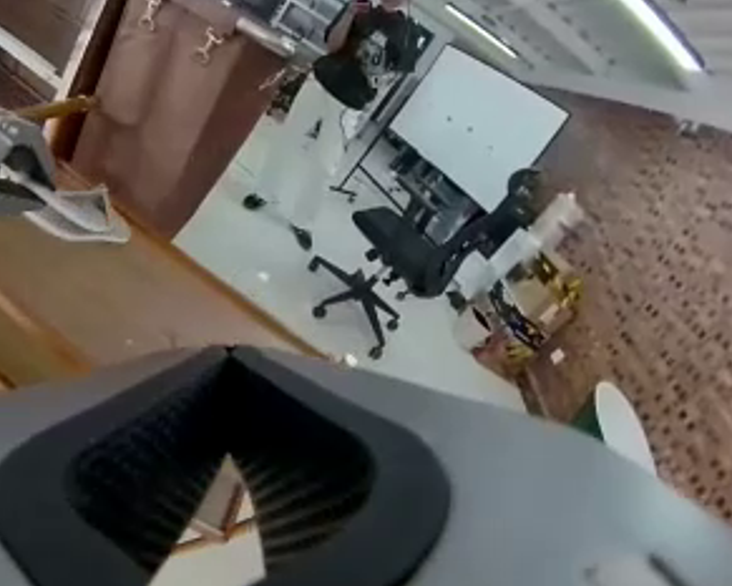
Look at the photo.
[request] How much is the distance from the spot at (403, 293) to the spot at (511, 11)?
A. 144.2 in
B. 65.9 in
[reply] A
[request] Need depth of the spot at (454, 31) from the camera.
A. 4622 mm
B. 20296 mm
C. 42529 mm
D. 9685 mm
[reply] A
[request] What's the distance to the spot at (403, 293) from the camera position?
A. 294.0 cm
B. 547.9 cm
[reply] A
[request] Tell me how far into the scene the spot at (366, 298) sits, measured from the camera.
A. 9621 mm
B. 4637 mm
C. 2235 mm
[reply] C
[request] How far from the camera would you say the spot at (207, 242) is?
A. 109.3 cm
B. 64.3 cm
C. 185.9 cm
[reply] C
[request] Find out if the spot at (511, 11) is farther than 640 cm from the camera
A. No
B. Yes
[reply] A
